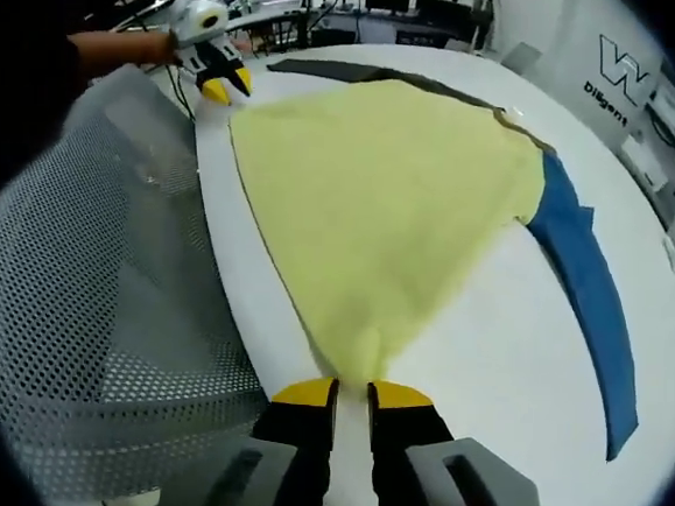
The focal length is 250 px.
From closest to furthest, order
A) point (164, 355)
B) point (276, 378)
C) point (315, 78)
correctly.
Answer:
point (164, 355)
point (276, 378)
point (315, 78)

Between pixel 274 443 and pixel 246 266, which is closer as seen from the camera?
pixel 274 443

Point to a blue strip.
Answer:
[584,290]

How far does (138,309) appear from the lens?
0.357 ft

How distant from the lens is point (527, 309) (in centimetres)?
14.8

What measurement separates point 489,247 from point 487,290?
0.04 meters

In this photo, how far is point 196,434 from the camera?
0.256 ft

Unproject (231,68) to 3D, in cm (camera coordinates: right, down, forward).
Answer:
(-14.8, -26.1, 25.0)

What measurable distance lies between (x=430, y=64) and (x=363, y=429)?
2.297ft

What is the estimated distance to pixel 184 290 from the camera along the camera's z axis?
0.15m

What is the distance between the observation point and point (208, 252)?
186 millimetres

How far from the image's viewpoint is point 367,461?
0.339 ft

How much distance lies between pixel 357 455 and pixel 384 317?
0.286ft

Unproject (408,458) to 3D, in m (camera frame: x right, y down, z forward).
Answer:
(0.019, 0.055, 0.048)

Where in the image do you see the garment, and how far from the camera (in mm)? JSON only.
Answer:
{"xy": [386, 209], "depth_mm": 193}

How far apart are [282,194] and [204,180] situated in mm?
99

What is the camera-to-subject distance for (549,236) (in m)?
0.18

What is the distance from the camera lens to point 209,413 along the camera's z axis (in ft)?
0.32

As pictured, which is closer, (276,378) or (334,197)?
(276,378)
